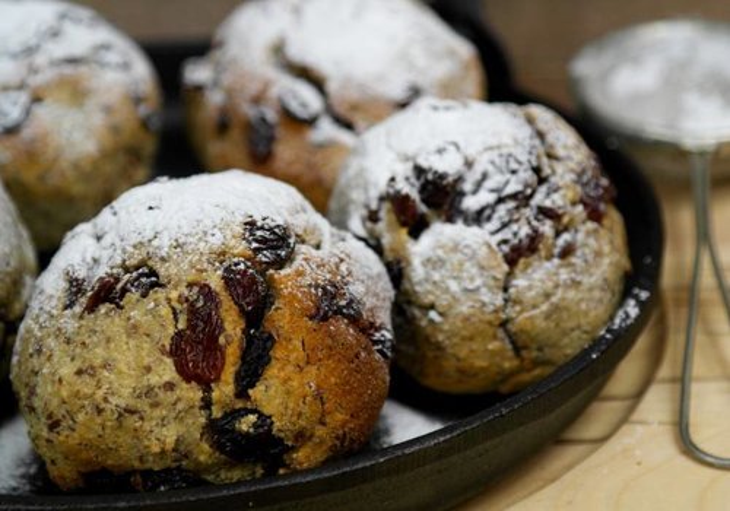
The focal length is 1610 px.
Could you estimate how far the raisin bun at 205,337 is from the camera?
276 mm

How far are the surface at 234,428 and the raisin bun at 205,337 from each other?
16 mm

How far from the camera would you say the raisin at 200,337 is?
276 mm

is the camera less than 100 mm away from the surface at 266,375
no

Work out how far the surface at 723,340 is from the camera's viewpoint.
343 mm

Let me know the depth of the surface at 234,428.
276 mm

